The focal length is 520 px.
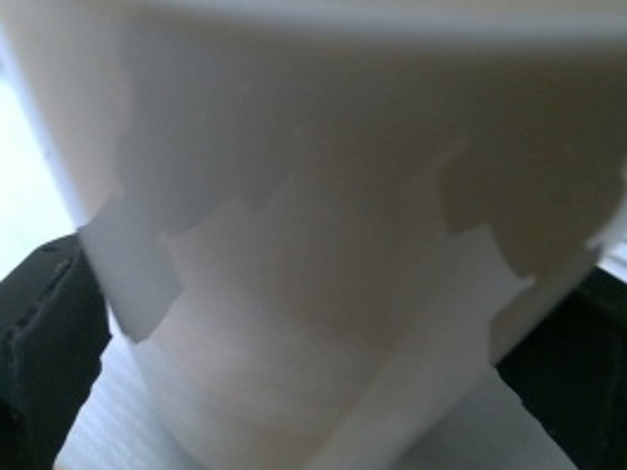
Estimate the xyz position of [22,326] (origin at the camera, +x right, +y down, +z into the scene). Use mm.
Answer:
(-36, 12, 61)

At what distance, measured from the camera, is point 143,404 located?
0.370 feet

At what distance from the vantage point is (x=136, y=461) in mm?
105

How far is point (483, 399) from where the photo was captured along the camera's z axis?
0.407 ft

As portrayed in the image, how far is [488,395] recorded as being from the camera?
4.92 inches

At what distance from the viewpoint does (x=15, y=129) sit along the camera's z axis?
162 mm

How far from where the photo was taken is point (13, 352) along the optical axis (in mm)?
58

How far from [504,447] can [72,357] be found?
0.306 feet

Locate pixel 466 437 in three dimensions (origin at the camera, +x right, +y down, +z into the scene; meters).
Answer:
(0.033, 0.044, 0.119)

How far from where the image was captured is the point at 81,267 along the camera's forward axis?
0.252 feet

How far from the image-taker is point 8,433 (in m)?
0.060

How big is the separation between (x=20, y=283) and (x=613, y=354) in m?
0.079

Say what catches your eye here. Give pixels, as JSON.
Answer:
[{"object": "white cup", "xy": [340, 210]}]

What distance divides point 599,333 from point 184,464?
8.1 cm
